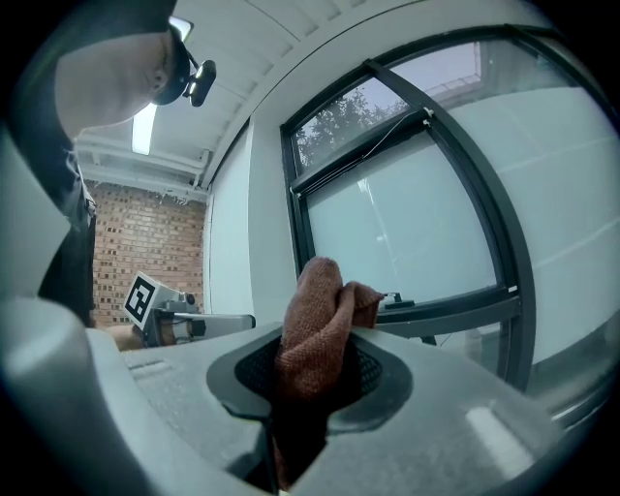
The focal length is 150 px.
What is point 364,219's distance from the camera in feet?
2.271

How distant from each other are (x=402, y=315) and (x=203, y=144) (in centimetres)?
244.4

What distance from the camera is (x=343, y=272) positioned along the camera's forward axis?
2.406 feet

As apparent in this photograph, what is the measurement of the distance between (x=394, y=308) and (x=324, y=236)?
514mm

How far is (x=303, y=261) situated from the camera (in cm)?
81.9

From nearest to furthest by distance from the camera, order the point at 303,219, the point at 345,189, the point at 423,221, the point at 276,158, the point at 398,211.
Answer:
the point at 423,221 < the point at 398,211 < the point at 345,189 < the point at 303,219 < the point at 276,158

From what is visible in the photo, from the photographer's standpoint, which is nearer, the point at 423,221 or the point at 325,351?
the point at 325,351

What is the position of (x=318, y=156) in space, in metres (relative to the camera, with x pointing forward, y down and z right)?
(0.954, -0.651, 0.056)

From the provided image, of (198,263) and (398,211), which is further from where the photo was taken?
(198,263)

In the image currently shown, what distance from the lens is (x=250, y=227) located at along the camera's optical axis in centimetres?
69.1

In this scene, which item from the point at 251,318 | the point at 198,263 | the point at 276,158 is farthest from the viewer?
the point at 198,263

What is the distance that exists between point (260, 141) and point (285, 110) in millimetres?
557

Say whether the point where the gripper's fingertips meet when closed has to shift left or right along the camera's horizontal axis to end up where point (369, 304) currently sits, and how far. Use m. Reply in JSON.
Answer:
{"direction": "right", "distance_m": 0.050}

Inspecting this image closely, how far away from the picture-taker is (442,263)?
0.457 metres

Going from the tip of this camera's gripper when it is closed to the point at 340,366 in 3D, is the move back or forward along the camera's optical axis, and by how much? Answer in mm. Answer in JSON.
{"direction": "back", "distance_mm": 36}

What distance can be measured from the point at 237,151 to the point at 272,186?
2.597ft

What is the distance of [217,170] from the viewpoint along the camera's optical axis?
1.657m

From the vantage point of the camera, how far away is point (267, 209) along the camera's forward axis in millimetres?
808

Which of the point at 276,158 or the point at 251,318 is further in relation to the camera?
the point at 276,158

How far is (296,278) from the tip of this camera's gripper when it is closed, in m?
0.723

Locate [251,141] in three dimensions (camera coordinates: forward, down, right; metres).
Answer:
(0.858, -0.736, -0.412)

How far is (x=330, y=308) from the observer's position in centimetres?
8.4

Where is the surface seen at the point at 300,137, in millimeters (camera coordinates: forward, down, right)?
(1122, -976, -85)

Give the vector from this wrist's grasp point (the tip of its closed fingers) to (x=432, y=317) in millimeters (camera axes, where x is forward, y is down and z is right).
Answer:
(296, 195, 439)

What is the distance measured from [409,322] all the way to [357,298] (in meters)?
0.543

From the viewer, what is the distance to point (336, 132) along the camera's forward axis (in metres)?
0.875

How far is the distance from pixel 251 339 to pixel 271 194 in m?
0.902
